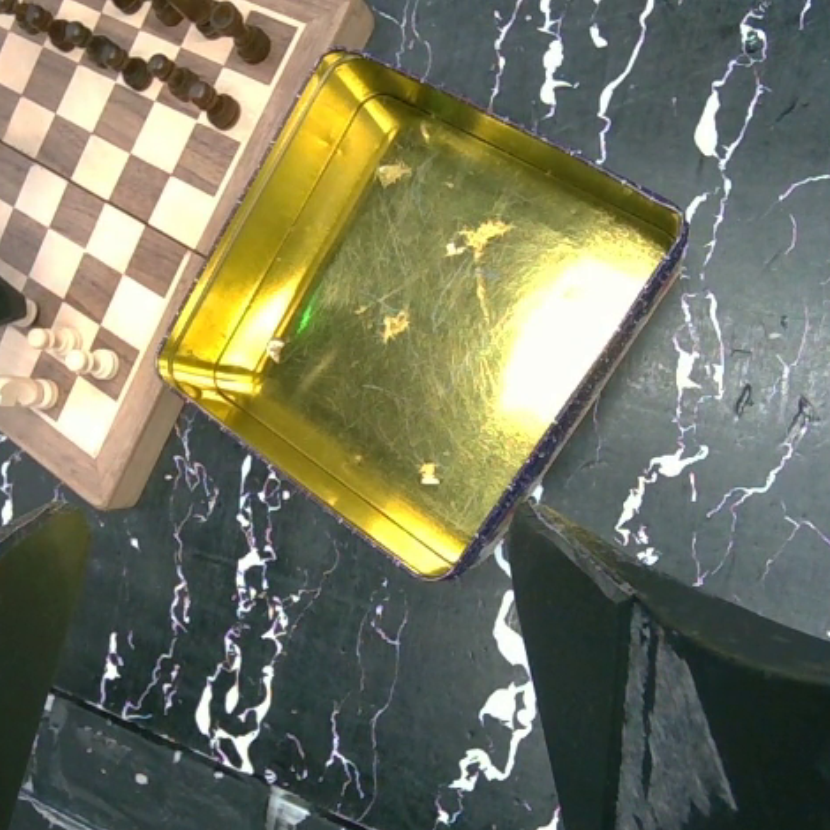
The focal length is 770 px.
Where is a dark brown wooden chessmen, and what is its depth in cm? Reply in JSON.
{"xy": [218, 105], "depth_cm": 37.6}
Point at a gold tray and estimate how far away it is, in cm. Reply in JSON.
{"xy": [437, 276], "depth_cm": 35.4}
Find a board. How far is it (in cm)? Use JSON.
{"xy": [83, 175], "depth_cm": 41.4}
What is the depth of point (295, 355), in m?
0.384
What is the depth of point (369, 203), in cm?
36.8
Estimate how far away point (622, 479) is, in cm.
32.2
